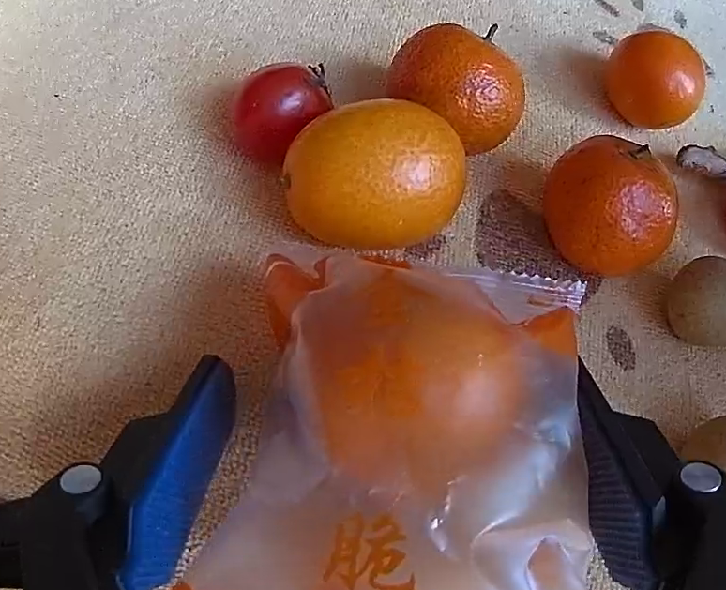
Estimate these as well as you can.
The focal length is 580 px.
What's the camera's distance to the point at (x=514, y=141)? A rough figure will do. ~7 inches
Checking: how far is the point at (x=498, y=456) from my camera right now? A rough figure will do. ~3 inches
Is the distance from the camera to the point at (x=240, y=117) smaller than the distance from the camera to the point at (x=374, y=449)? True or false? False
